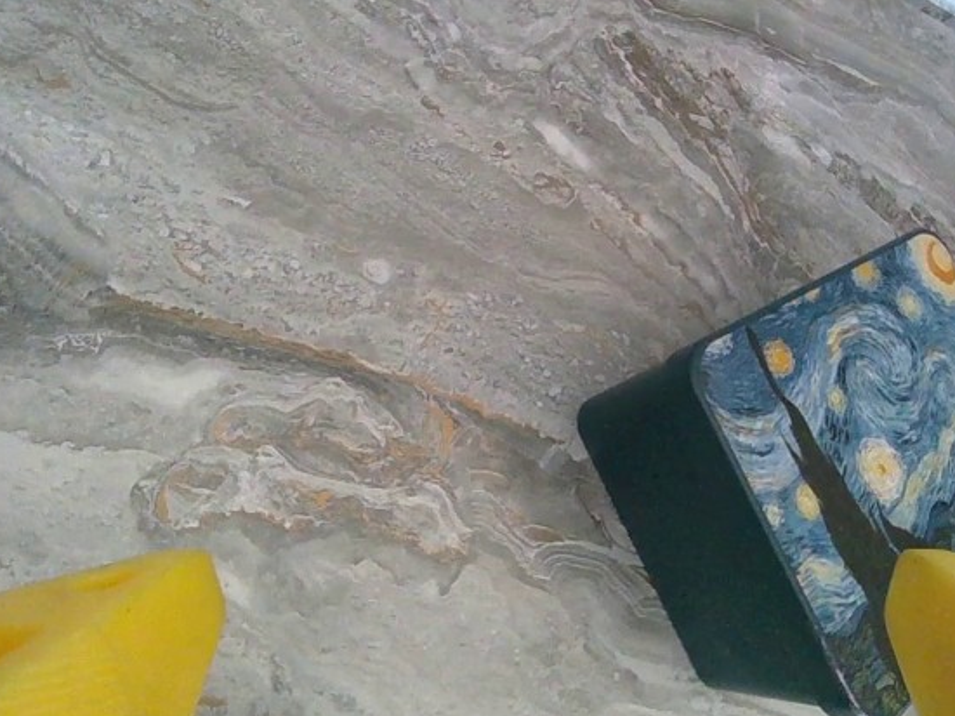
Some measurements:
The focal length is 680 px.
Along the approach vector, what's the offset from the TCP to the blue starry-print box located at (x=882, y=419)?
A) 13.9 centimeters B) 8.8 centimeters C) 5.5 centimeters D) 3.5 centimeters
A)

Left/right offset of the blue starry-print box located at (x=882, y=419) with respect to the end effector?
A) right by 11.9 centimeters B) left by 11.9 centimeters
A)

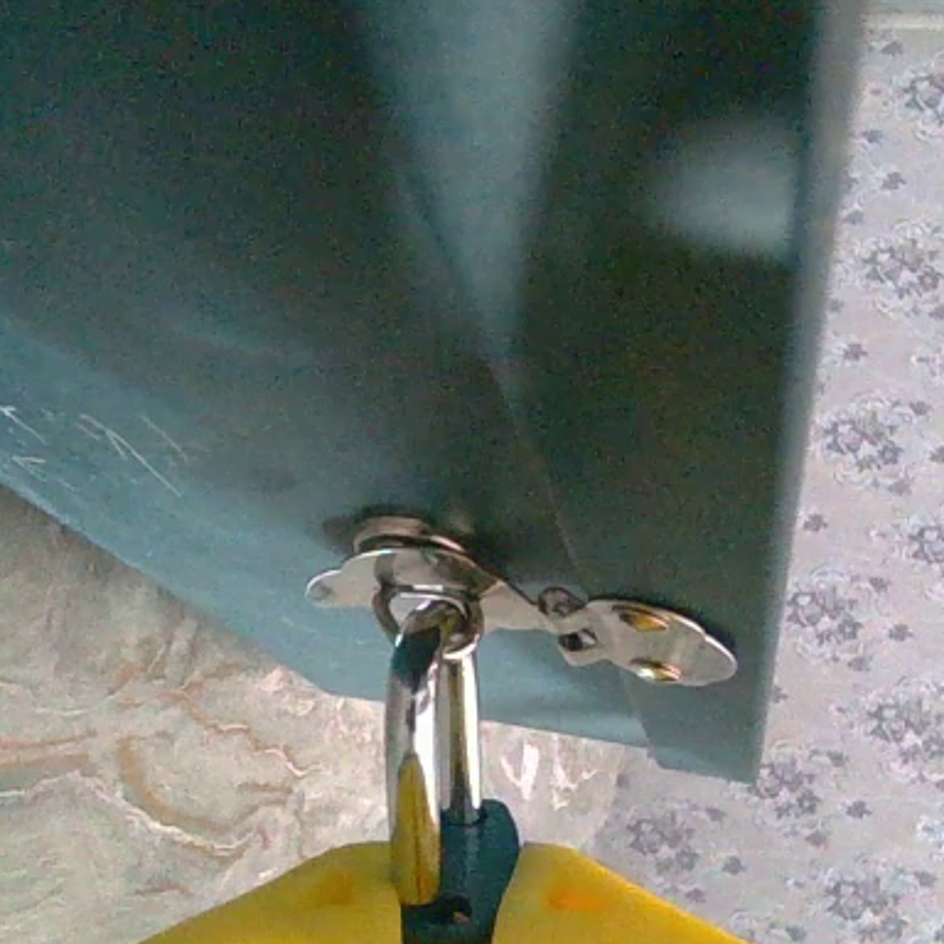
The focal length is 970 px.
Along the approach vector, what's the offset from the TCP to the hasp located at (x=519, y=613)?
1.7 centimeters.

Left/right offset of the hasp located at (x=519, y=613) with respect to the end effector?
Right by 0.7 centimeters.

